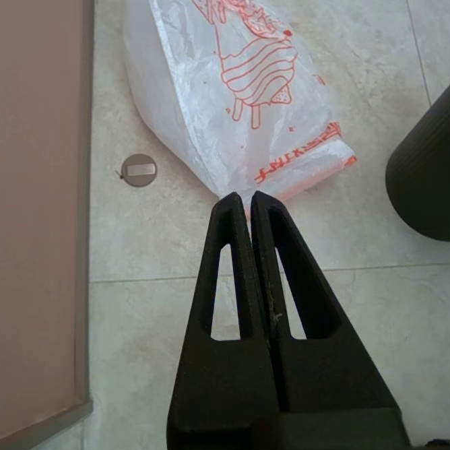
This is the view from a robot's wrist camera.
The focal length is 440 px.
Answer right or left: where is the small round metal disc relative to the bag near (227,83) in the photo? left
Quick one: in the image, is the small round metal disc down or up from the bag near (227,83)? down
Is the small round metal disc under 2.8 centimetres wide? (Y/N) N
